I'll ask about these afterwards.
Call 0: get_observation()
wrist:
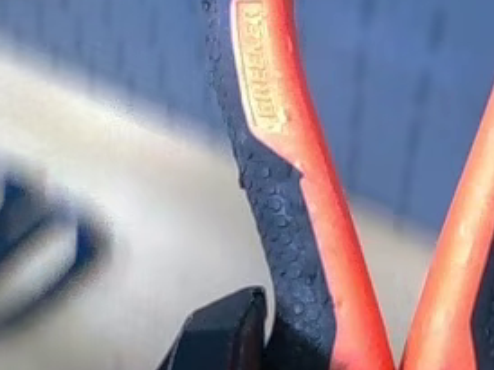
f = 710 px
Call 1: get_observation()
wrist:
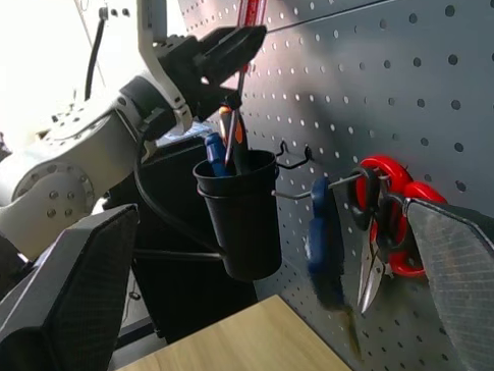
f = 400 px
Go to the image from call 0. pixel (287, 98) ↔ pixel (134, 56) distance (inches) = 10.3
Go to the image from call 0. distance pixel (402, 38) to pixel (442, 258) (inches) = 6.2
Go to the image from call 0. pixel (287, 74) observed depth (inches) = 3.6
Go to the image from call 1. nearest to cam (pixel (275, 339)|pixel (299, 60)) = pixel (299, 60)
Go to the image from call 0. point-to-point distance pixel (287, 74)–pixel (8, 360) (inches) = 8.2
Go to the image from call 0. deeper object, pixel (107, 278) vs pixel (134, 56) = pixel (134, 56)
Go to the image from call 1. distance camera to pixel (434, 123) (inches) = 9.7
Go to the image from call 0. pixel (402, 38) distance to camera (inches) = 9.1
